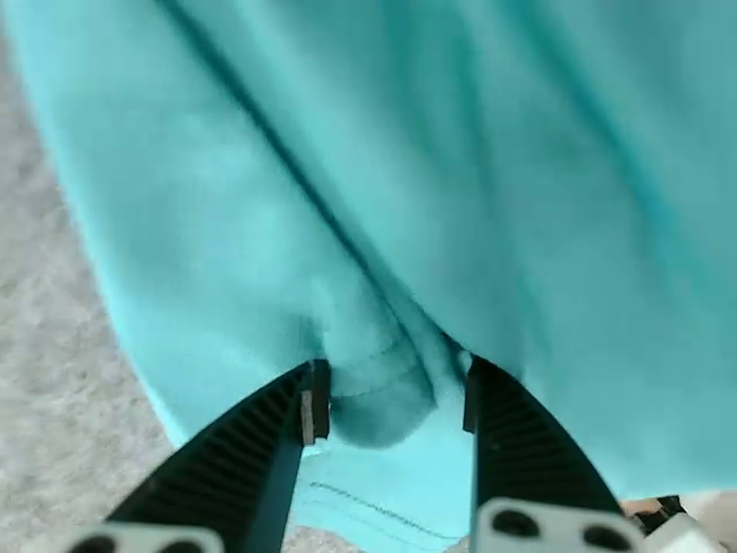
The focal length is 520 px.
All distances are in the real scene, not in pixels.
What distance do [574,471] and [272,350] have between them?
7.1cm

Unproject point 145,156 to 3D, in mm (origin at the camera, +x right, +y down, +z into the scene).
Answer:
(-43, -24, 108)

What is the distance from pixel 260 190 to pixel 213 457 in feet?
0.18

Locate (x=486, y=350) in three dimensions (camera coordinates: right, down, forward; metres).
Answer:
(0.033, 0.020, 0.133)

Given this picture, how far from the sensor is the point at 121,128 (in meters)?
0.10

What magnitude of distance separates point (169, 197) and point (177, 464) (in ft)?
0.18

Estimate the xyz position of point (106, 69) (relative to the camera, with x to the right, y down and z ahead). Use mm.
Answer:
(-47, -38, 100)

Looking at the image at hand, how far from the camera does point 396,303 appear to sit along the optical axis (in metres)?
0.13

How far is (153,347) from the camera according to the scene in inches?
5.04

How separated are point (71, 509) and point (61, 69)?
0.13 meters

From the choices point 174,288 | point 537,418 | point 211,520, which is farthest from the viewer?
point 174,288

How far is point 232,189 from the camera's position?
11.3cm

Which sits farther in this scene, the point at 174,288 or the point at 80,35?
the point at 174,288

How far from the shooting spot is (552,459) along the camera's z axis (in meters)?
0.09

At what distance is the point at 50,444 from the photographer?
0.15 meters

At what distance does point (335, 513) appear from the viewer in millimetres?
159

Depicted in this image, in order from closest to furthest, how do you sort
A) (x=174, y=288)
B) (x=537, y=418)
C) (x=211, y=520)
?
(x=211, y=520) < (x=537, y=418) < (x=174, y=288)

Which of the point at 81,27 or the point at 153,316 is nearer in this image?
the point at 81,27

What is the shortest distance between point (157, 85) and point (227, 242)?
3.5cm

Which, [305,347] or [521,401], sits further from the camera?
[305,347]

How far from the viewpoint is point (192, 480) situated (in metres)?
0.09

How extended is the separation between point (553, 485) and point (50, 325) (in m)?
0.12

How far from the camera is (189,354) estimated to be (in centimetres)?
12.9
